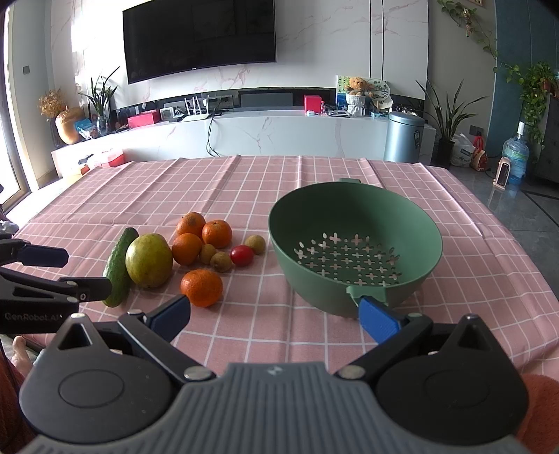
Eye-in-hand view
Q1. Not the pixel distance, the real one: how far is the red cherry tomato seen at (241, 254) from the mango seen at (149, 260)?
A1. approximately 4.5 inches

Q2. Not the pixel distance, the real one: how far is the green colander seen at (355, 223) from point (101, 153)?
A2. approximately 84.8 inches

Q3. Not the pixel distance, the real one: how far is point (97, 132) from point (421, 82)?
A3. approximately 107.1 inches

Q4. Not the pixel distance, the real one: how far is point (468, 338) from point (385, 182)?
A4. approximately 20.5 inches

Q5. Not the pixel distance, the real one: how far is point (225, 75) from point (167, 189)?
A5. approximately 62.4 inches

